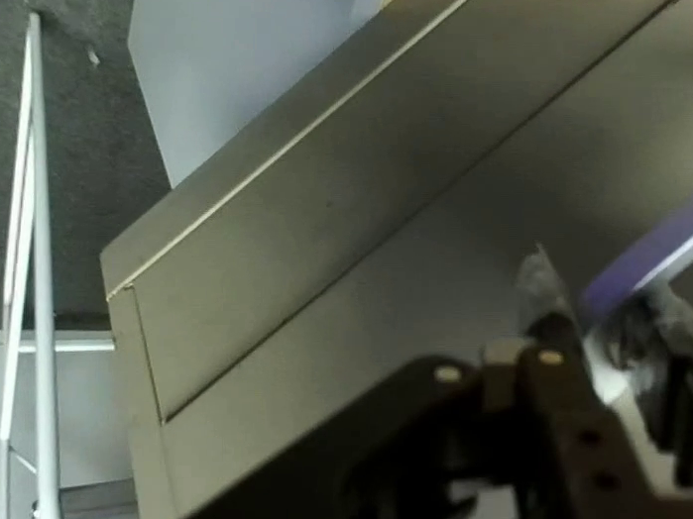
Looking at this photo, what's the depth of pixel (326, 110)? That's 12.3 inches.
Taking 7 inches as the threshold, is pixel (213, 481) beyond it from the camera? Yes
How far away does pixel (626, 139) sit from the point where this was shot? Close to 8.3 inches.
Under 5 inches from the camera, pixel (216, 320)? No
